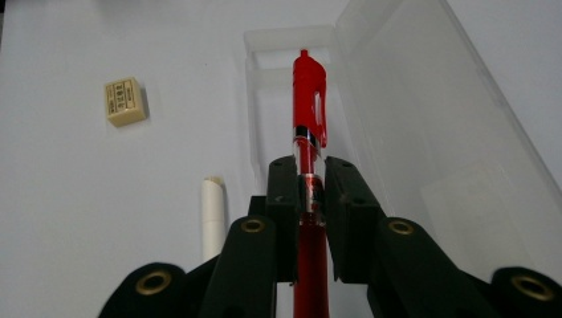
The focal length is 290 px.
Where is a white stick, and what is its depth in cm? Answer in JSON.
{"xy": [211, 187], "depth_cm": 17.3}
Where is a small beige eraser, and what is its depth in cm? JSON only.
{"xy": [123, 97], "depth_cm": 20.5}
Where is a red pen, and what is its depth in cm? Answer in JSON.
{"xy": [309, 73], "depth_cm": 12.1}
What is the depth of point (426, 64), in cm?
14.6
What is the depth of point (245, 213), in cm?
17.7
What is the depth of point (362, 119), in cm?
20.6
